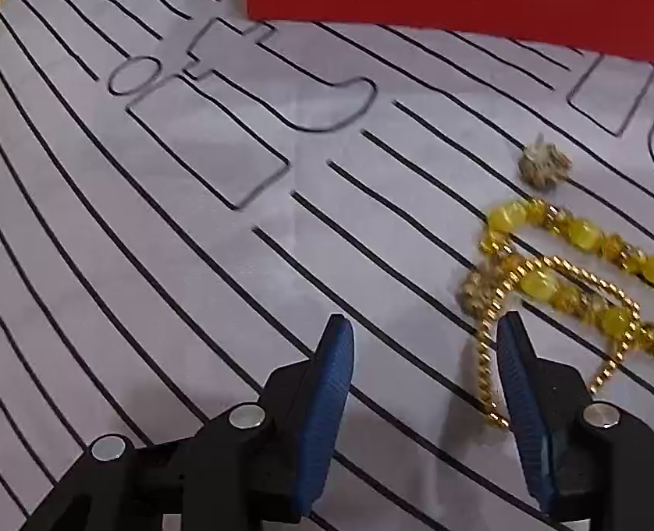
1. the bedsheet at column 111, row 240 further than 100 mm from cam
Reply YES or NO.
YES
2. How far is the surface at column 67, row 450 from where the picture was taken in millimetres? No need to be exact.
131 mm
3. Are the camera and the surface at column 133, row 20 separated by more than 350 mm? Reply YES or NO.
NO
